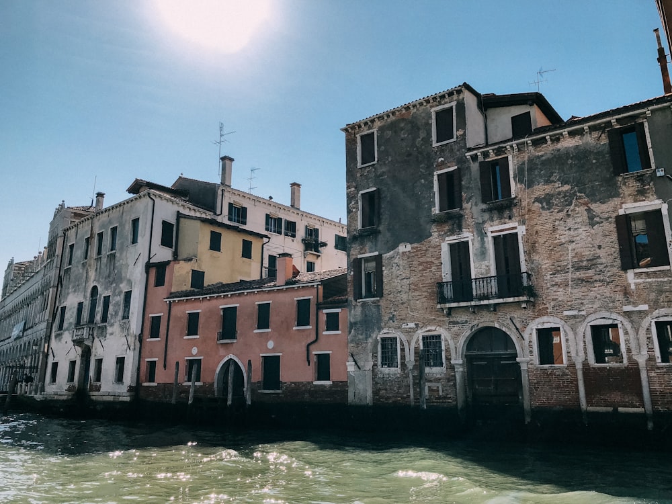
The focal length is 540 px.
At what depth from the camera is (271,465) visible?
1428 centimetres

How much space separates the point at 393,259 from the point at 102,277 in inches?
784

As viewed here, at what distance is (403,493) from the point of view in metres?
11.0

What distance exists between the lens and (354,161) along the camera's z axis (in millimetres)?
23703

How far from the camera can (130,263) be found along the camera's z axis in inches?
1205

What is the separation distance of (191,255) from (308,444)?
15742mm

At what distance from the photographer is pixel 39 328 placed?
38094mm

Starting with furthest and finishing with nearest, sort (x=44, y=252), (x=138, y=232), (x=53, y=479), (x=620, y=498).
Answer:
(x=44, y=252)
(x=138, y=232)
(x=53, y=479)
(x=620, y=498)

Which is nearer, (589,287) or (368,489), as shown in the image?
(368,489)

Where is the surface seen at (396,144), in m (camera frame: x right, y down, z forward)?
(2.49, -4.43, 22.41)

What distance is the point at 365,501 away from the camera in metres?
10.4

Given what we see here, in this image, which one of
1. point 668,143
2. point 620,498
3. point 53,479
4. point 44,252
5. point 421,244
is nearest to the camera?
point 620,498

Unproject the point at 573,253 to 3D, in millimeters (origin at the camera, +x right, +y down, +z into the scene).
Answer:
(7615, 54, 17359)

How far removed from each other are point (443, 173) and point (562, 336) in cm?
746

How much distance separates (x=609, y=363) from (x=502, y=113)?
34.3 ft

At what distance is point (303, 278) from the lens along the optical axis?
25.2 m

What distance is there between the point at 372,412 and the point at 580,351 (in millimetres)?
7752

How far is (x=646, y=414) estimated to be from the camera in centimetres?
1516

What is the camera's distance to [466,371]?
18.9 metres

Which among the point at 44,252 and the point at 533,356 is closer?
the point at 533,356

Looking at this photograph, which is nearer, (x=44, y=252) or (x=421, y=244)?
(x=421, y=244)

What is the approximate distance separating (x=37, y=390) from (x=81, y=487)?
27.6 m

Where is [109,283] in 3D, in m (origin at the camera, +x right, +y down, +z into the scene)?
(-13.31, 1.84, 31.88)
